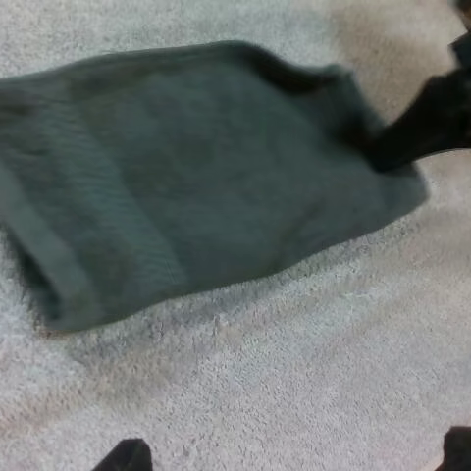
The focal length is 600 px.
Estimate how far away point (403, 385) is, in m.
0.39
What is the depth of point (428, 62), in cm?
56.5
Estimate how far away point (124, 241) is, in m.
0.31
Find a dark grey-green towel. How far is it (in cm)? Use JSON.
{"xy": [155, 176], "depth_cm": 33.6}
